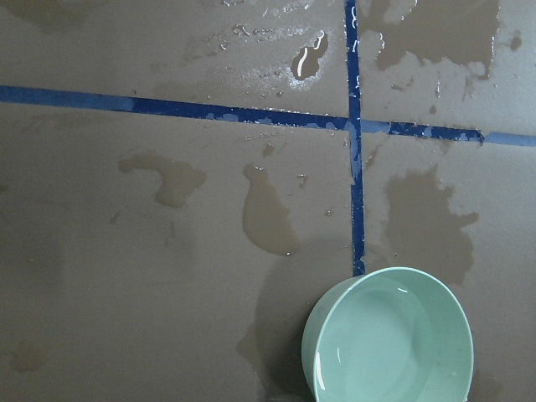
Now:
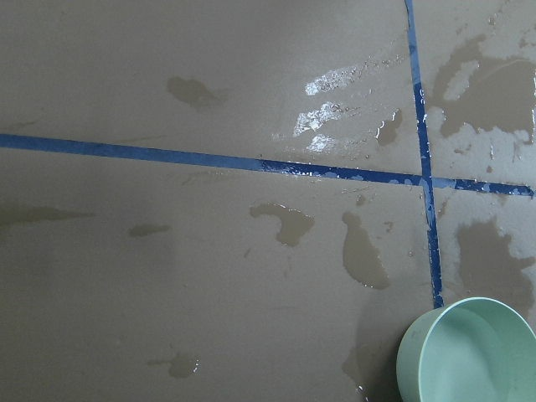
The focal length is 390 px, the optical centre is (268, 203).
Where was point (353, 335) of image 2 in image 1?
[251, 310]
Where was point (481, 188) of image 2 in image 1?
[422, 133]
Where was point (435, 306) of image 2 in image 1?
[354, 273]
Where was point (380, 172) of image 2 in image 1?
[295, 113]
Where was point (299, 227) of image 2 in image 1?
[186, 184]
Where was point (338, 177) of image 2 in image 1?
[240, 120]
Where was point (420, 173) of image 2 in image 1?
[346, 115]
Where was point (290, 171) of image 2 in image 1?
[175, 112]
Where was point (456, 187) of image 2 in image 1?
[391, 131]
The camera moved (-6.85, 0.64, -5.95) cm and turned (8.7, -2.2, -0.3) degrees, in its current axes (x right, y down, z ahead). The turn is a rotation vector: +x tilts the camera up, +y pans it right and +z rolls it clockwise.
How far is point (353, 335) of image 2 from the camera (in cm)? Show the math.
Match in image 1: (251, 310)
Lens distortion: small
Without the rotation = (251, 310) rotated by (-8.7, 2.2, 0.3) degrees = (265, 377)
Shift in x = 265 - 353 = -88 px
Pixels from centre = 265 - 268 = -3 px
Depth = (focal length · move right - pixels from centre · move ahead) / shift = (390 · (-6.85) - (-3) · (-5.95)) / (-88) = (-2671.5 - 17.85) / (-88) = -2689.35 / (-88) = 30.6 cm
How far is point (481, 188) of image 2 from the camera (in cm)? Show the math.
Match in image 1: (422, 133)
Lens distortion: small
Without the rotation = (422, 133) rotated by (-8.7, 2.2, 0.3) degrees = (437, 193)
Shift in x = 437 - 481 = -44 px
Pixels from centre = 437 - 268 = 169 px
Depth = (focal length · move right - pixels from centre · move ahead) / shift = (390 · (-6.85) - 169 · (-5.95)) / (-44) = (-2671.5 - (-1005.55)) / (-44) = -1665.95 / (-44) = 37.9 cm
